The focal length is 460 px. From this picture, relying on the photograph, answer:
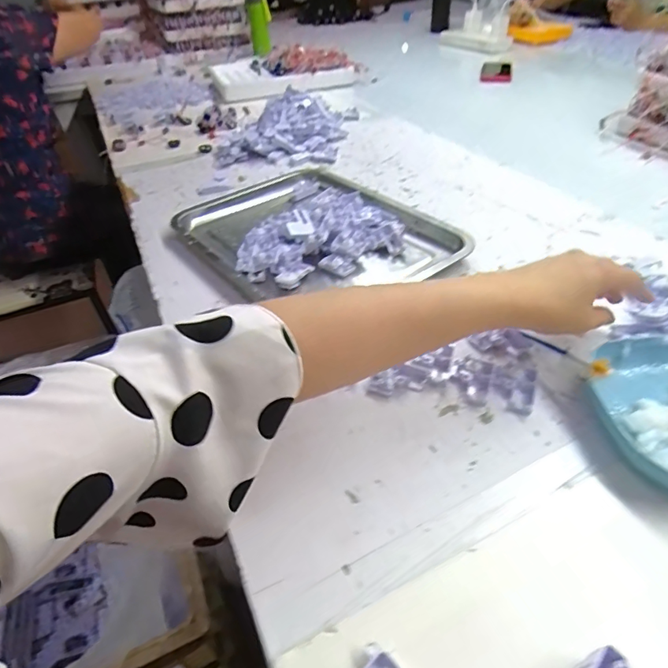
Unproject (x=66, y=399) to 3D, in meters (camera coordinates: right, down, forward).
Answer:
(-0.128, 0.031, 0.219)

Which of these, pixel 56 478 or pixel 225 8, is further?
pixel 225 8

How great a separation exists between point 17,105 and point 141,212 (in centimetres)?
63.5

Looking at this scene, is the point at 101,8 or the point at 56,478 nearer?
the point at 56,478

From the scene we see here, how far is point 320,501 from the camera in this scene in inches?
12.91

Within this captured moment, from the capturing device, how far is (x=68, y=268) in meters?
1.122

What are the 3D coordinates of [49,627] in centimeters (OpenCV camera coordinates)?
(-52.0, 53.8, 84.1)

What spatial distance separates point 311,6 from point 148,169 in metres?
1.688

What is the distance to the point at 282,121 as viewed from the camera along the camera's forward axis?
852 millimetres

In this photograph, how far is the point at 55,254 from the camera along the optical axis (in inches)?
44.13

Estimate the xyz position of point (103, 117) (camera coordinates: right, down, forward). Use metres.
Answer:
(-0.544, -0.511, 1.084)

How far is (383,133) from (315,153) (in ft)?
0.565

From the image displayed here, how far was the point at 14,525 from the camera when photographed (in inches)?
7.39

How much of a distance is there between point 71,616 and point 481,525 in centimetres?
88.7

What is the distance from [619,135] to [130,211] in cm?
82.8

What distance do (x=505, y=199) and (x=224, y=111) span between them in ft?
2.201

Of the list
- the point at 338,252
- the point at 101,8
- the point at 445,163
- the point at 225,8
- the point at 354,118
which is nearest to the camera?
the point at 338,252

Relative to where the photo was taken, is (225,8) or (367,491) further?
(225,8)

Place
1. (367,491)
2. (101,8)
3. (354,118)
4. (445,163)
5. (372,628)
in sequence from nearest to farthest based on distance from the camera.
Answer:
(372,628) → (367,491) → (445,163) → (354,118) → (101,8)

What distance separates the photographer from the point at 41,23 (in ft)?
3.505

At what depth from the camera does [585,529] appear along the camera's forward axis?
0.303 m

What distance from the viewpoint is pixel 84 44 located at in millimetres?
1374

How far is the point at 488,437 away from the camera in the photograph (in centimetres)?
36.3
